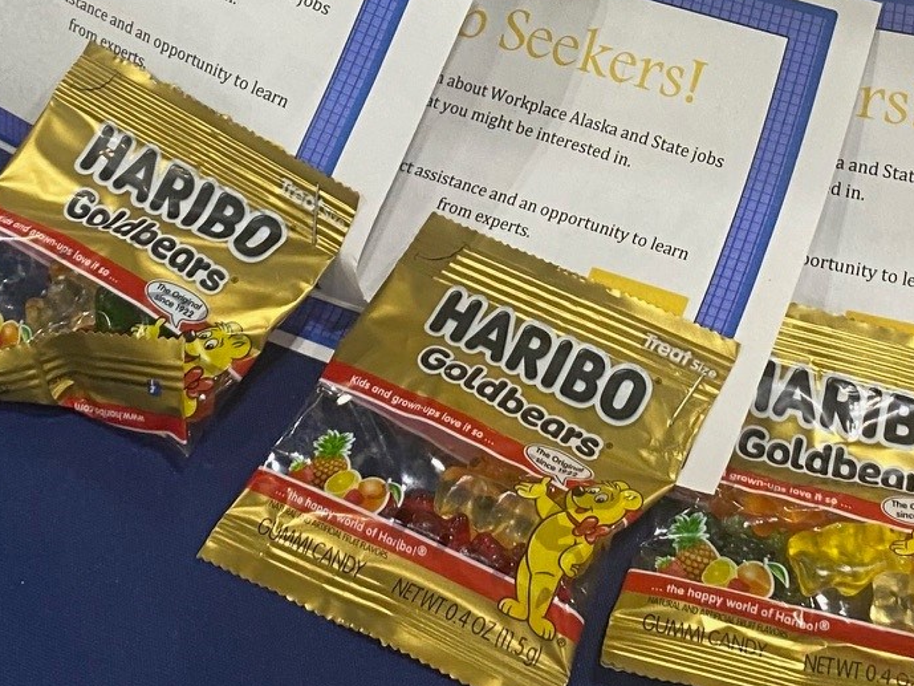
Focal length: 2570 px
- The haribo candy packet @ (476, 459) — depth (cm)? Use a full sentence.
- From where the picture was taken, the haribo candy packet @ (476, 459) is about 45.9 cm away.
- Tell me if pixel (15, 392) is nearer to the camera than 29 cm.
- no
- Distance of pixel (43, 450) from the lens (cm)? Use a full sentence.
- The z-distance from the camera to pixel (43, 450) is 46.7 cm.
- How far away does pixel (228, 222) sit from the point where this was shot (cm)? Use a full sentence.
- By my estimate, pixel (228, 222) is 48.3 cm from the camera.
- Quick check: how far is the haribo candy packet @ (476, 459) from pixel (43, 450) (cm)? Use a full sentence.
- distance from the haribo candy packet @ (476, 459) to pixel (43, 450) is roughly 8.0 cm
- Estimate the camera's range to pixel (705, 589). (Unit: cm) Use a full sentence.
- The distance between the camera and pixel (705, 589) comes out to 44.6 cm.
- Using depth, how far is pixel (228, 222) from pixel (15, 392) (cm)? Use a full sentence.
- From pixel (228, 222) to pixel (15, 392) it is 4.9 cm.
